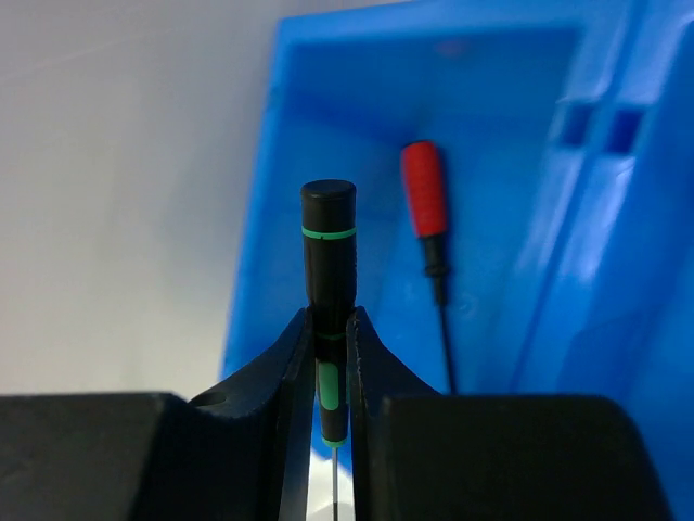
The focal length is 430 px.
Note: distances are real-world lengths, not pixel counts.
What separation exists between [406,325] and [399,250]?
5.0cm

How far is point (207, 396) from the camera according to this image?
3.00 inches

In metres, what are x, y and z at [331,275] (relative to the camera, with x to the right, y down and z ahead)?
(-0.005, 0.003, 0.123)

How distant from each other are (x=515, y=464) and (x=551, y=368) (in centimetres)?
10.1

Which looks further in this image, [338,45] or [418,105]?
[418,105]

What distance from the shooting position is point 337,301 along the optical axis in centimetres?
12.7

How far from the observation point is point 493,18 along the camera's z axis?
0.410 ft

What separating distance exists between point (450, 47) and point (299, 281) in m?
0.142

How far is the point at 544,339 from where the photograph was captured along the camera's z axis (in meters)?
0.121

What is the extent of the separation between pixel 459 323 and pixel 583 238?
5.86 inches

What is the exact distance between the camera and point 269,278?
0.229m

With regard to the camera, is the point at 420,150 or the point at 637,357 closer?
the point at 637,357

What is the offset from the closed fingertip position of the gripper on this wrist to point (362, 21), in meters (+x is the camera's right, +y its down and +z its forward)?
(0.010, -0.111, 0.012)

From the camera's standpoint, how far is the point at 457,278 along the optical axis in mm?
256

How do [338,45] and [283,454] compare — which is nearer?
[283,454]

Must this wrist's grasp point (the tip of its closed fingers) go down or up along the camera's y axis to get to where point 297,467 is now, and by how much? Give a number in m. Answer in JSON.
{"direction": "down", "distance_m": 0.021}

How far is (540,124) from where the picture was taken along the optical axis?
206mm

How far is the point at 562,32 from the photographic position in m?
0.115

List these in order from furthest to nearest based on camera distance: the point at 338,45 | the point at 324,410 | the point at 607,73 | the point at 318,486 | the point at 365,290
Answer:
1. the point at 318,486
2. the point at 365,290
3. the point at 338,45
4. the point at 324,410
5. the point at 607,73

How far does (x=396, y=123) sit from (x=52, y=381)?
0.247 m

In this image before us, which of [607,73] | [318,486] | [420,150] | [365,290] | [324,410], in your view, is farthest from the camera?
[318,486]

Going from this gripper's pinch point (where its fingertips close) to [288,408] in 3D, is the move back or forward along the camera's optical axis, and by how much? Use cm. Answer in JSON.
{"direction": "back", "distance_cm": 7.4}

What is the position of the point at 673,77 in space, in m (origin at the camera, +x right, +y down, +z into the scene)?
(0.076, -0.044, 0.100)

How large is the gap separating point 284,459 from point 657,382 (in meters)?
0.190

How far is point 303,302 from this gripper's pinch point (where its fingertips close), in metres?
0.103

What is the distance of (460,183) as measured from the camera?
25.2 centimetres

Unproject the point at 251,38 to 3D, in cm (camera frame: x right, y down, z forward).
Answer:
(-4.7, -10.7, 20.3)
